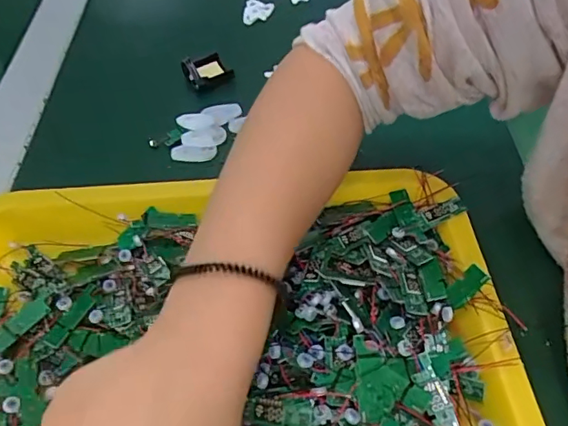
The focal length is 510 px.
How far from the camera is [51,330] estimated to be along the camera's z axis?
0.30 metres

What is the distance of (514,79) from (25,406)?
303 mm

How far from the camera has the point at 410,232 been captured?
32.1 centimetres

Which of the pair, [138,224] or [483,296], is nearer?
[483,296]

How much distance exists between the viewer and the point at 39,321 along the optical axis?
0.30 meters

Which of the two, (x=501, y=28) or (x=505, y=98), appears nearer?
(x=501, y=28)

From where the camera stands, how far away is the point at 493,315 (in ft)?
0.91

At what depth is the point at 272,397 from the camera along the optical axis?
25.7cm

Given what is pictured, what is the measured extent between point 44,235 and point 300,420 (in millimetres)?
217

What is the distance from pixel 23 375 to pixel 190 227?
5.12 inches

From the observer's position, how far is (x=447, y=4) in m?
0.23

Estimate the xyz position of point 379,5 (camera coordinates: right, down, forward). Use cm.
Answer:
(4.7, -10.2, 25.0)

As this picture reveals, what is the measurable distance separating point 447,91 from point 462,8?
0.04 metres

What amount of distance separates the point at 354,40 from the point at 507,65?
0.08 meters

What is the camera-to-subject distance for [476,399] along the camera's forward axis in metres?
0.27

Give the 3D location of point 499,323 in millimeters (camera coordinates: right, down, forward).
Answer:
(117, 60, 276)

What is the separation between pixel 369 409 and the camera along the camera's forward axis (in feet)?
0.83

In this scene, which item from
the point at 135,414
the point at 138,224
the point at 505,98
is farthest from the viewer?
the point at 138,224

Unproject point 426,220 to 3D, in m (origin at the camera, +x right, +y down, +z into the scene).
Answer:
(0.091, 0.005, 0.324)

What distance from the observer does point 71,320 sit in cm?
30.4

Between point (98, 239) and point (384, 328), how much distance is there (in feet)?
0.67

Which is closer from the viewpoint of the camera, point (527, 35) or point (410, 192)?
point (527, 35)

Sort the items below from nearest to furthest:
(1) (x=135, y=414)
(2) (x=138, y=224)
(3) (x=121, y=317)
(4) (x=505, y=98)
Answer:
(1) (x=135, y=414)
(4) (x=505, y=98)
(3) (x=121, y=317)
(2) (x=138, y=224)
